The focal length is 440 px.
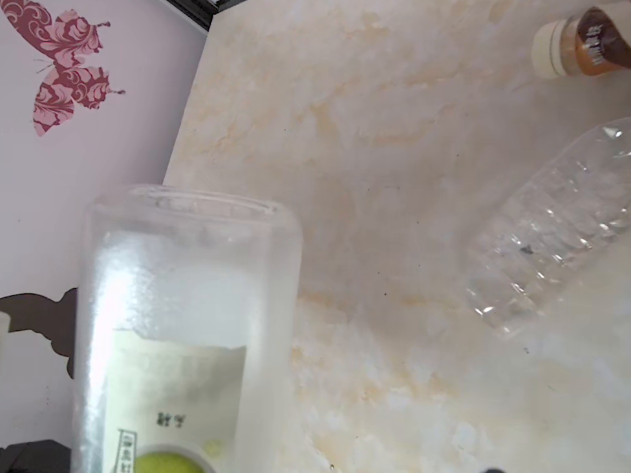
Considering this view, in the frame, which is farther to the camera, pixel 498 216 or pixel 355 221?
pixel 355 221

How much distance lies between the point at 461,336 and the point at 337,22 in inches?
13.50

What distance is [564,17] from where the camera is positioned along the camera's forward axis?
12.48 inches

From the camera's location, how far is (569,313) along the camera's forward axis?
0.867 feet

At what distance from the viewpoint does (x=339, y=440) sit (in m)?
0.339

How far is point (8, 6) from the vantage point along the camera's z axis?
21.78 inches

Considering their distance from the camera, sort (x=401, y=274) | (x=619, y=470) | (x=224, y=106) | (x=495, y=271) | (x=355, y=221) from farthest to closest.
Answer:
(x=224, y=106), (x=355, y=221), (x=401, y=274), (x=495, y=271), (x=619, y=470)

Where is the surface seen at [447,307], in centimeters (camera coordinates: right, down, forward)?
(9.2, 4.7, 31.3)

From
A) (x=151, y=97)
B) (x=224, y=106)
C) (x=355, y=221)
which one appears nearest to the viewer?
(x=355, y=221)

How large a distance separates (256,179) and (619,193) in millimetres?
342

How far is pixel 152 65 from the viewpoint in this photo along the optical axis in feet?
2.282

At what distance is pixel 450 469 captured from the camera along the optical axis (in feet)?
0.925

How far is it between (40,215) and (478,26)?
0.596 metres

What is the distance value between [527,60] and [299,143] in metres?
0.222

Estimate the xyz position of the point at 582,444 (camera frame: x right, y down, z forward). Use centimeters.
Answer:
(14.3, 10.5, 24.3)

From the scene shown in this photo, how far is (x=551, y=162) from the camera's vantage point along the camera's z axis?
0.294 meters

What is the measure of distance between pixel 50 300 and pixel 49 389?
13.1 centimetres

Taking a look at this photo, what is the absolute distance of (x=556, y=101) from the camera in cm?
30.4

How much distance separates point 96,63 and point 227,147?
10.35 inches

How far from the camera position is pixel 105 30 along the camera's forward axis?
641 millimetres

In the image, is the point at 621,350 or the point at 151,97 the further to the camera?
the point at 151,97

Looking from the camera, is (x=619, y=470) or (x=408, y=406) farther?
(x=408, y=406)

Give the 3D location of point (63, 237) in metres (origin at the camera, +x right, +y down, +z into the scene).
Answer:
(-0.381, 0.002, 0.629)
